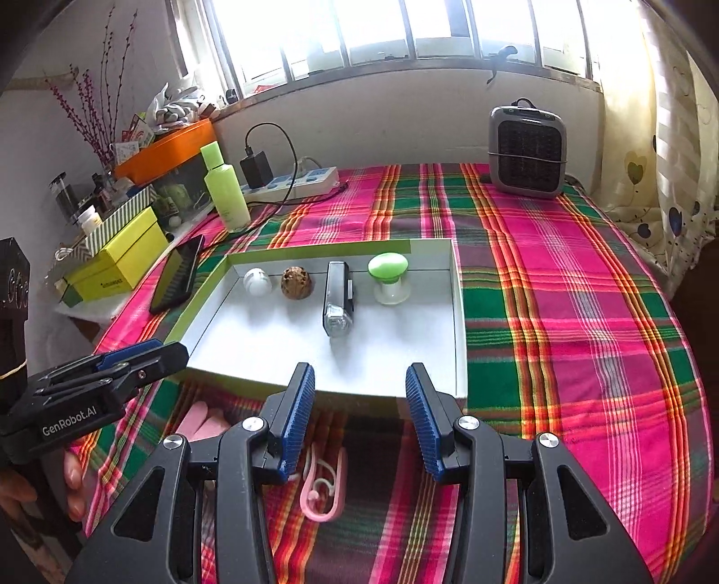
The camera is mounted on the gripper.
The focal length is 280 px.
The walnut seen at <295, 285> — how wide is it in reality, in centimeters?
3.0
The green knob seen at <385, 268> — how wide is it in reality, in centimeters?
3.1
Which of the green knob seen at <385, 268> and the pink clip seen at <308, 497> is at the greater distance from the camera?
green knob
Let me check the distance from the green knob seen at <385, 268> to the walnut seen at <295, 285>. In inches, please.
3.3
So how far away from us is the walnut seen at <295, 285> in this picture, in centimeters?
24.5
